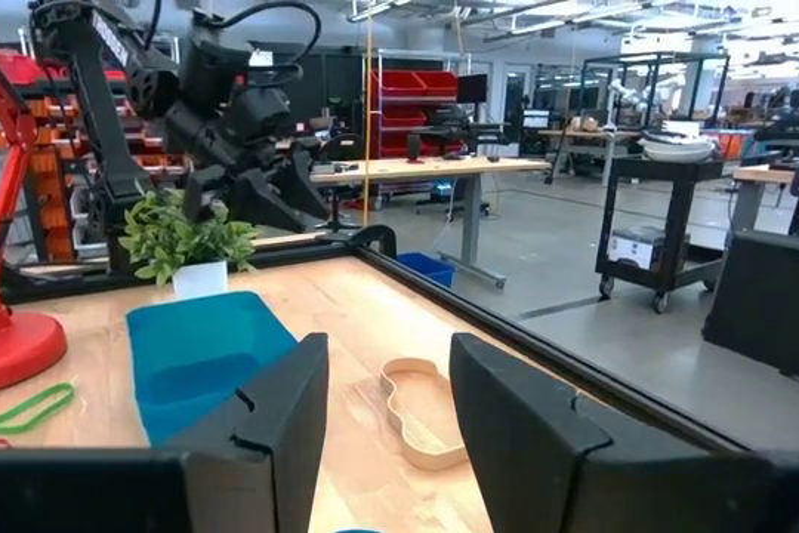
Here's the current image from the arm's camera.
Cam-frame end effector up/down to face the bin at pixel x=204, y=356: Down
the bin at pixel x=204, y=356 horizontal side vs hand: Left
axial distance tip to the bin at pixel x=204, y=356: 33.7 centimetres
